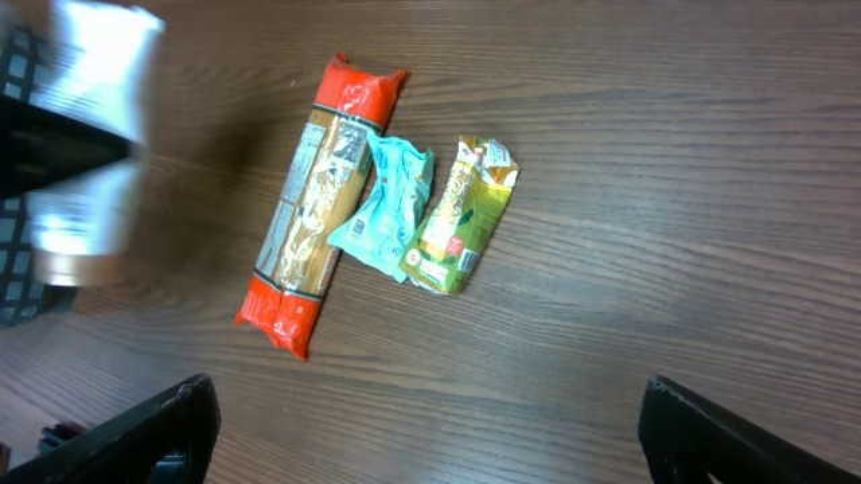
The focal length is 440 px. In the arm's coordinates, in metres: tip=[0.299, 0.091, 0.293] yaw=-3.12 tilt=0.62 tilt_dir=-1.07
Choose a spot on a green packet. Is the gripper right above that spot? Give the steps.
Green packet: at (447, 246)
Going straight down, the gripper lands at: (535, 317)
Error right in the picture ≈ -0.067 m
Error up in the picture ≈ 0.059 m
Picture right, in the arm's axes = (cos(yaw), sin(yaw)) = (cos(-3.12), sin(-3.12)) = (-1.000, -0.022)
Picture up, in the arm's axes = (-sin(yaw), cos(yaw)) = (0.022, -1.000)
Move = error right × picture right + error up × picture up = -0.067 × (-1.000, -0.022) + 0.059 × (0.022, -1.000) = (0.068, -0.058) m
Goal = tip + move = (0.299, 0.091) + (0.068, -0.058) = (0.367, 0.033) m
Length of the move = √(0.068² + (-0.058)²) = 0.089 m
Lined up (within 0.02 m)? 0.089 ≥ 0.02, so no
